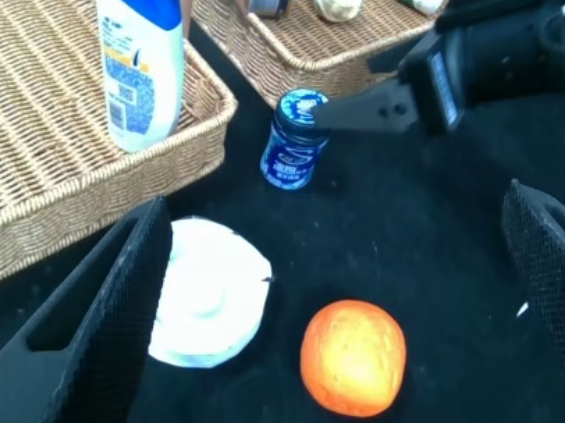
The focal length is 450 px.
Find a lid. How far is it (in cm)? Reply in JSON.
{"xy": [209, 294], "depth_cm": 32.3}
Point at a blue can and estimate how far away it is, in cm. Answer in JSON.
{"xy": [297, 141], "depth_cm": 35.9}
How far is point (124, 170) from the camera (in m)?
0.31
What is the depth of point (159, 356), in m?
0.31
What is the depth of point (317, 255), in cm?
38.6
